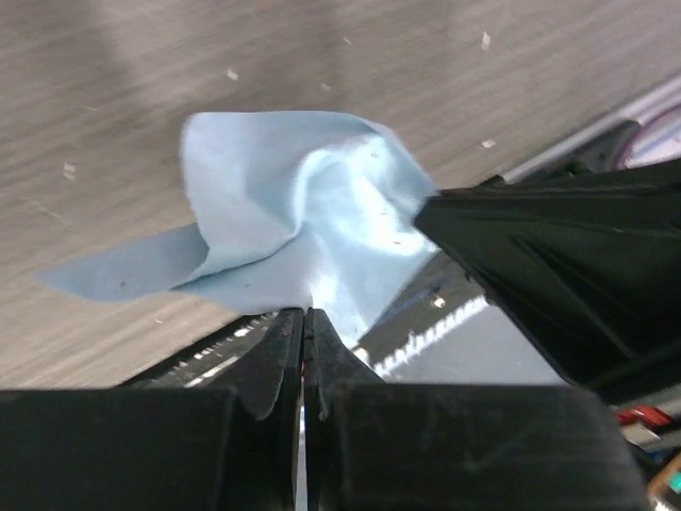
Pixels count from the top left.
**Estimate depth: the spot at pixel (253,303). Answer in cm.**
14.7 cm

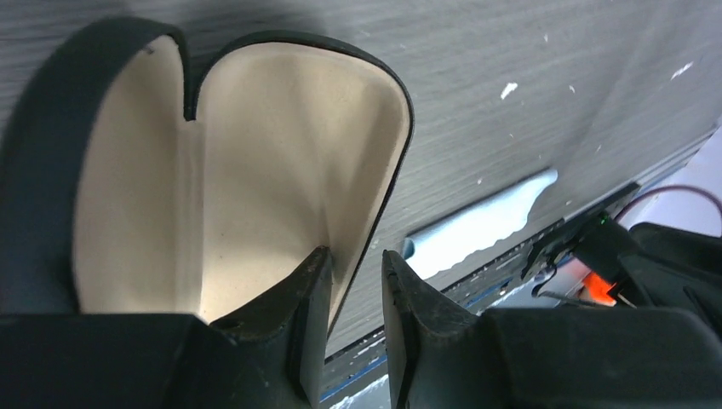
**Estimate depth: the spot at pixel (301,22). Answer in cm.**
10.4 cm

